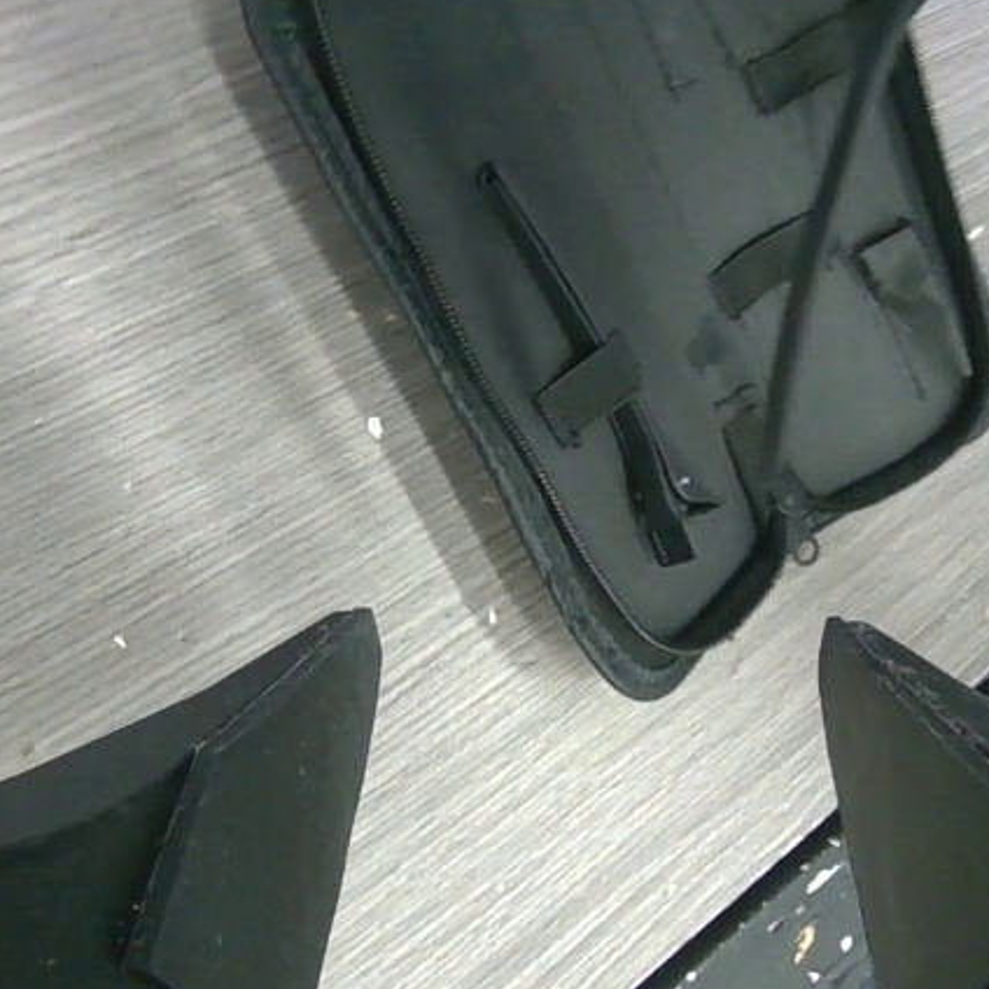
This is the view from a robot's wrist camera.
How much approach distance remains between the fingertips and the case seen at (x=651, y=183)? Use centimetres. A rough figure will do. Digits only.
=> 18
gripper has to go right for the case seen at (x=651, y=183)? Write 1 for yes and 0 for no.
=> 1
